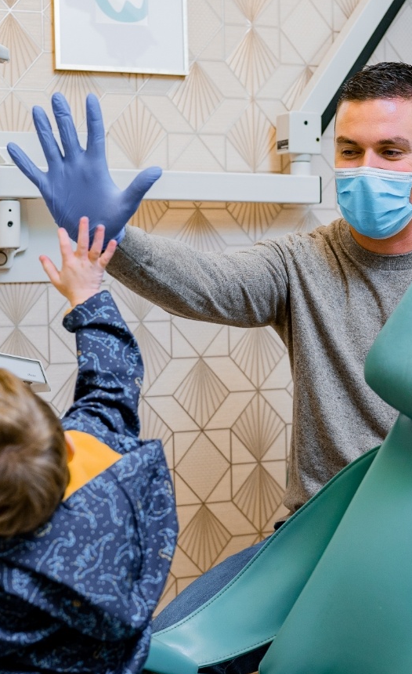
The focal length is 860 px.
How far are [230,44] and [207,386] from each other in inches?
32.3

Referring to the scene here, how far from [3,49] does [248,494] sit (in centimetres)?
128

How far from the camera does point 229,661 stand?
1198mm

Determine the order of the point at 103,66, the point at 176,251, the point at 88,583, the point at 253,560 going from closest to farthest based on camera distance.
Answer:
1. the point at 88,583
2. the point at 253,560
3. the point at 176,251
4. the point at 103,66

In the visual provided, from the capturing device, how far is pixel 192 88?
6.60ft

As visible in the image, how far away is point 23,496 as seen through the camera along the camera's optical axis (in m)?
0.77

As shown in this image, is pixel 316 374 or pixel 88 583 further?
pixel 316 374

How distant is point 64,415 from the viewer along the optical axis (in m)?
1.02

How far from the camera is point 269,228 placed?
6.92ft

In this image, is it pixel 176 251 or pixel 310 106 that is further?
pixel 310 106

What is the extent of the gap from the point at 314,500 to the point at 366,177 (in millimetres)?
661

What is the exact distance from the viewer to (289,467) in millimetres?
1641

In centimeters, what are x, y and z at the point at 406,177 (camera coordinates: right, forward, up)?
(36, 155, 29)

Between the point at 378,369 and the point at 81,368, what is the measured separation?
34 cm

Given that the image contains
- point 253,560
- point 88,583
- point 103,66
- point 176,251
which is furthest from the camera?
point 103,66

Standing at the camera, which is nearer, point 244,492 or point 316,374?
point 316,374

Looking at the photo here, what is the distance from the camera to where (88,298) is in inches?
40.5

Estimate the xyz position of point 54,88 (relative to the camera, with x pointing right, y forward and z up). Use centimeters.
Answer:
(-34, 190, 55)

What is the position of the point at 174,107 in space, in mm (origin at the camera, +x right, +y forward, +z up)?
(-74, 2000, 536)

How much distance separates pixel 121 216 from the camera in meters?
1.18

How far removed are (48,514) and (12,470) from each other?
7 cm

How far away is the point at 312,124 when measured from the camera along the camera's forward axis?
203 centimetres

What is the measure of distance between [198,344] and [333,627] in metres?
1.17
